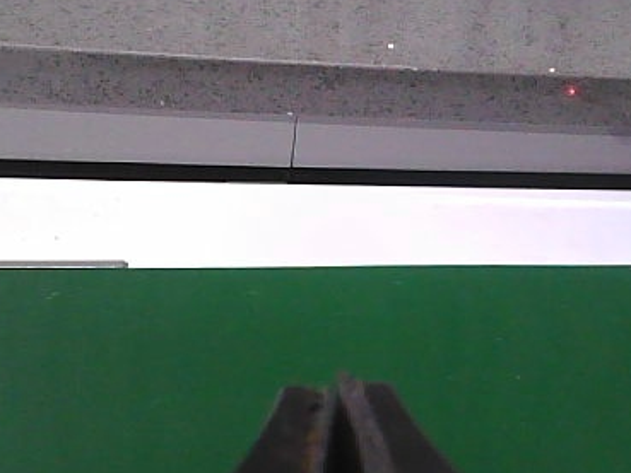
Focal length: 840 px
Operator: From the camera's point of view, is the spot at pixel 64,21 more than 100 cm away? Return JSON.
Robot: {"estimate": false}
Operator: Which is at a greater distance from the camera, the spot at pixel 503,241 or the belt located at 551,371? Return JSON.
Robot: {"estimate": "spot at pixel 503,241"}
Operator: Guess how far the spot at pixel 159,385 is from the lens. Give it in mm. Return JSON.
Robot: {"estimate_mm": 352}
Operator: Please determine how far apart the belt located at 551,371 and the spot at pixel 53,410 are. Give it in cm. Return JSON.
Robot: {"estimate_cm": 21.5}
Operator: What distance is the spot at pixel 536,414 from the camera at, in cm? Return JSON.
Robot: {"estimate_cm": 35.7}
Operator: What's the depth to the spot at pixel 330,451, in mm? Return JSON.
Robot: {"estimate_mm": 95}
